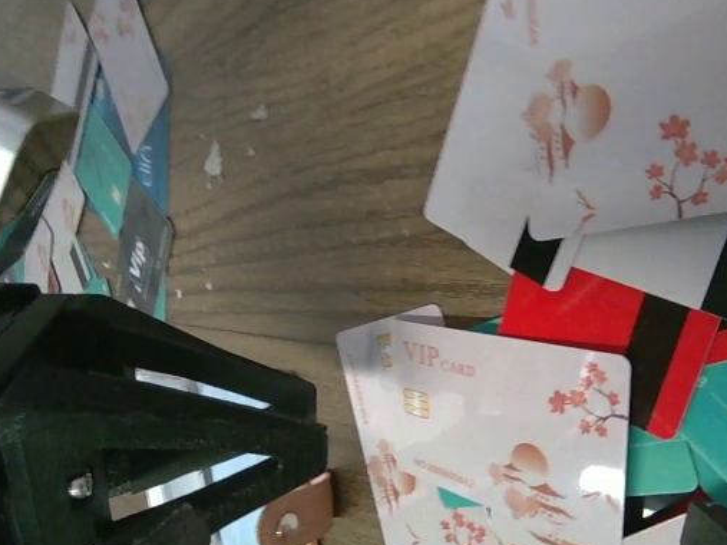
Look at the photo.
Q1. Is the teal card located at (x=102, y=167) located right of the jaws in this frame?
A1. No

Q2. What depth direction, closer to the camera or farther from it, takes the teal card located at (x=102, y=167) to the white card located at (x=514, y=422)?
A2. Closer

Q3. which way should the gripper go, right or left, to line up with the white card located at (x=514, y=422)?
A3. Right

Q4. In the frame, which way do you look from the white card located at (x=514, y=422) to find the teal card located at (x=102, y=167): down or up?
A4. Up

